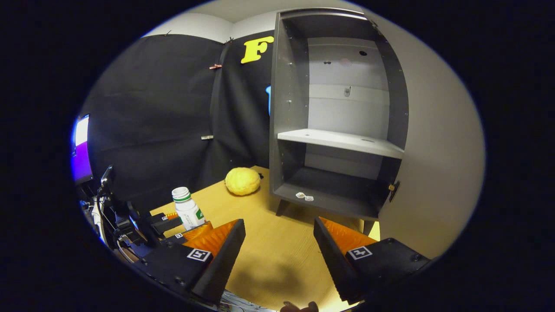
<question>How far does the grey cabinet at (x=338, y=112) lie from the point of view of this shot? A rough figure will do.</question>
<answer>482mm</answer>
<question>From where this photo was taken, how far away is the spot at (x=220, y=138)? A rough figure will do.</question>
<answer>953mm</answer>
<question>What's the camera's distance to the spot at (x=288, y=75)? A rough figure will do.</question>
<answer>361mm</answer>
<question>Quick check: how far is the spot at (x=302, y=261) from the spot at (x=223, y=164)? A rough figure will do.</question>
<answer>919mm</answer>
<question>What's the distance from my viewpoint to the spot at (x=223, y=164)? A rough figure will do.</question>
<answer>1016mm</answer>
